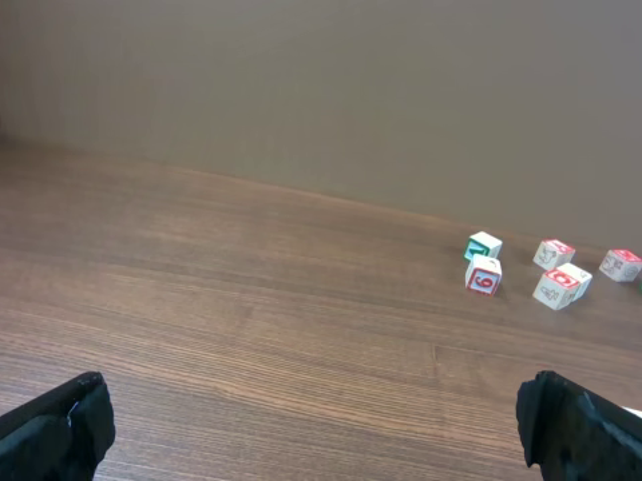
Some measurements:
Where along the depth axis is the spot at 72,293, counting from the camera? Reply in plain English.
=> From where the picture was taken, the spot at 72,293 is about 37.1 cm away.
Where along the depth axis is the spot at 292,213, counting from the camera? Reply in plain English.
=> From where the picture was taken, the spot at 292,213 is about 56.7 cm away.
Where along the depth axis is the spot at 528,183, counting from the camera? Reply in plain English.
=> From where the picture was taken, the spot at 528,183 is about 59.2 cm away.
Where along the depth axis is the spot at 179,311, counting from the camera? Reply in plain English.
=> From where the picture was taken, the spot at 179,311 is about 37.1 cm away.
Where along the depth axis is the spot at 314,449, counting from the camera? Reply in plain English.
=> From where the picture was taken, the spot at 314,449 is about 27.9 cm away.
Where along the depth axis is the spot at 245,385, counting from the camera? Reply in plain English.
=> From where the picture was taken, the spot at 245,385 is about 31.5 cm away.
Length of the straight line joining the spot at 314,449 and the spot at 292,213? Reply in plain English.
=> The actual distance between the spot at 314,449 and the spot at 292,213 is close to 33.7 cm.
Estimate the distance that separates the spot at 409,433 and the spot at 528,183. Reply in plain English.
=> The 3D distance between the spot at 409,433 and the spot at 528,183 comes to 42.4 cm.
